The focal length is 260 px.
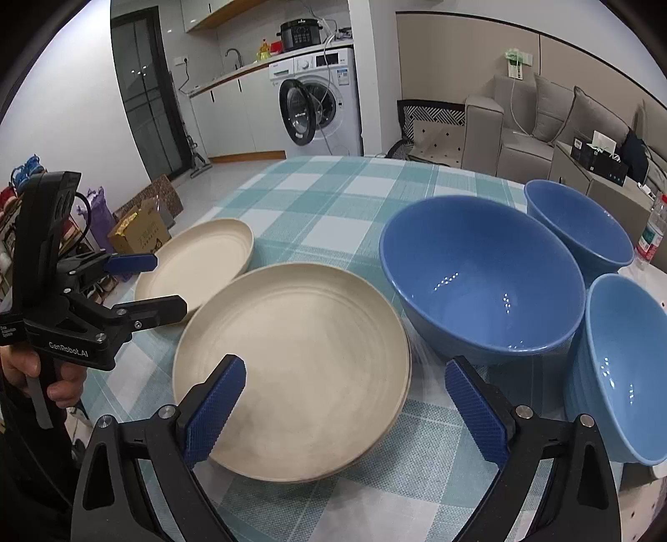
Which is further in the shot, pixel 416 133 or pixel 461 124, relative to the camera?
pixel 416 133

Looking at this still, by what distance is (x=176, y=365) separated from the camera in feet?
0.581

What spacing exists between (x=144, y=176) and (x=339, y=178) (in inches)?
65.80

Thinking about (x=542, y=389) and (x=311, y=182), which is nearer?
(x=542, y=389)

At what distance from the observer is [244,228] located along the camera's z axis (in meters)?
0.330

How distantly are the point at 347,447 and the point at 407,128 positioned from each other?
2102 millimetres

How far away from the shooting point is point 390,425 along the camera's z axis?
0.475ft

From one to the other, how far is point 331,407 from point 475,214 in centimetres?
21.4

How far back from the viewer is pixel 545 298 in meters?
0.167

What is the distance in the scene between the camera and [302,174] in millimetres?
497

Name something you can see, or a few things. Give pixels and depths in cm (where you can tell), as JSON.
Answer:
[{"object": "water bottle", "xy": [650, 238]}, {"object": "cardboard box", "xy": [142, 234], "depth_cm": 102.6}, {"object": "separate cream plate", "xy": [196, 259], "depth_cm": 33.2}]

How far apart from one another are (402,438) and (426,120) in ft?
6.786

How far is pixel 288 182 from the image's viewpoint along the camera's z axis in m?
0.474

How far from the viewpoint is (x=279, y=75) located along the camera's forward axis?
121.1cm

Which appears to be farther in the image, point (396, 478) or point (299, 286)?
point (299, 286)

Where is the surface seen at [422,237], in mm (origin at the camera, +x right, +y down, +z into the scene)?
(69, -46, 218)

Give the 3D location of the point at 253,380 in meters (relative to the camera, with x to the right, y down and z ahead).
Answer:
(-0.079, 0.078, 0.200)

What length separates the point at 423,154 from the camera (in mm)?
1678
